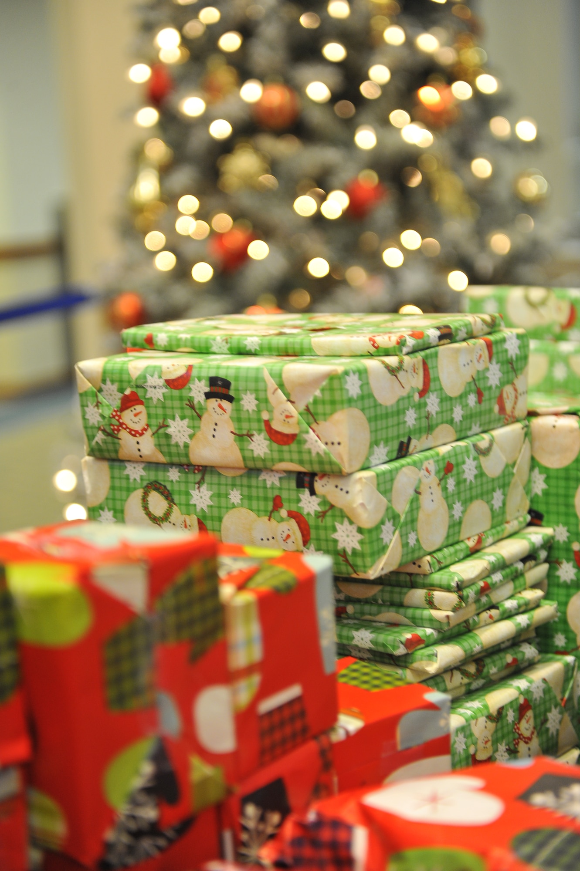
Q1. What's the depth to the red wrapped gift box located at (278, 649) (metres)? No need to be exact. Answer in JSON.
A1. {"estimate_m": 1.03}

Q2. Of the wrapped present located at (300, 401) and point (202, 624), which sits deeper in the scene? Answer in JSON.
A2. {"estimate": "wrapped present located at (300, 401)"}

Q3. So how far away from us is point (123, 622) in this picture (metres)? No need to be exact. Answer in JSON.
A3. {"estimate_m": 0.93}

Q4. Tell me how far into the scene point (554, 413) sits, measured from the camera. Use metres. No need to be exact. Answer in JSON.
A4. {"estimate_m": 1.37}

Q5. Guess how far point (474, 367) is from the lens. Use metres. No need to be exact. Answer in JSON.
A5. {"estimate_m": 1.27}

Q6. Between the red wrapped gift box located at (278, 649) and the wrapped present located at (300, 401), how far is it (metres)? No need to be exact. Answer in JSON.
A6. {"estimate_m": 0.22}

